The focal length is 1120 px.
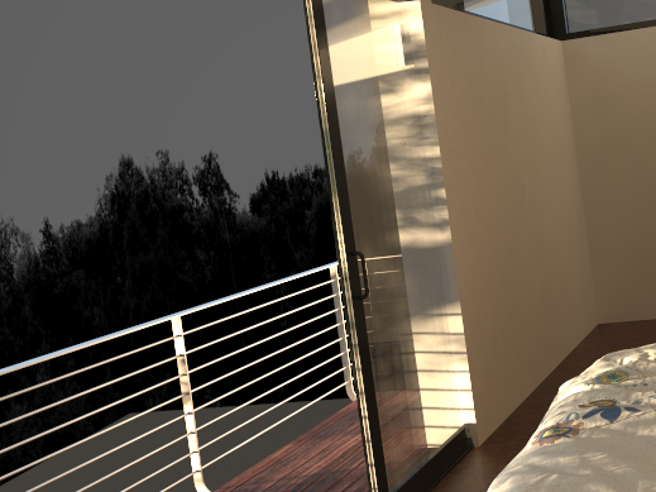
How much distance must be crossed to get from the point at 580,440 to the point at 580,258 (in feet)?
16.1

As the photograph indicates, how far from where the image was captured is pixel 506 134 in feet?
19.4

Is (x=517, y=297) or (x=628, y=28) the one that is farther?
(x=628, y=28)

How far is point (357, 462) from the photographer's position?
499 centimetres

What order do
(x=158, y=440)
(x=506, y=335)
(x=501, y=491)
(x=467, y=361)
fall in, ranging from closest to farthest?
(x=501, y=491) → (x=467, y=361) → (x=506, y=335) → (x=158, y=440)

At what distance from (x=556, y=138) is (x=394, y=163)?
9.50ft

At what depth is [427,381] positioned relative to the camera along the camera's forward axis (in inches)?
178

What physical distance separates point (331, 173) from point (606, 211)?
4.10 meters

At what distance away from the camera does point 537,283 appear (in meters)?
6.19

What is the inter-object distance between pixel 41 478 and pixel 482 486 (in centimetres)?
3372

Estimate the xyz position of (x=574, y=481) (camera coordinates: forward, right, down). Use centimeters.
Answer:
(223, 49, 47)

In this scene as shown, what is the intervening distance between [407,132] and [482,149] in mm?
955

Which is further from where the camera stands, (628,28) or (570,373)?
(628,28)

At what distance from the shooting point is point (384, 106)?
4386 mm

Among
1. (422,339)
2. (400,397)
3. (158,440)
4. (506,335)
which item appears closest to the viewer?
(400,397)

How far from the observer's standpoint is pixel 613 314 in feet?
24.9

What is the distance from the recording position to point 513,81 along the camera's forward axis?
6.17m

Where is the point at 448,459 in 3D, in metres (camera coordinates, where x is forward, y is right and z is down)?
(4.63, 0.49, 0.88)

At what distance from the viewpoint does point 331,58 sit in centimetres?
396

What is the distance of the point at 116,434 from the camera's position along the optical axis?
3981cm

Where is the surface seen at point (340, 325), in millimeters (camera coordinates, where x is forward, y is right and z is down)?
(6406, 76, 449)

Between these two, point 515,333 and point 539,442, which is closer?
point 539,442

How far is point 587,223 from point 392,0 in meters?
3.46
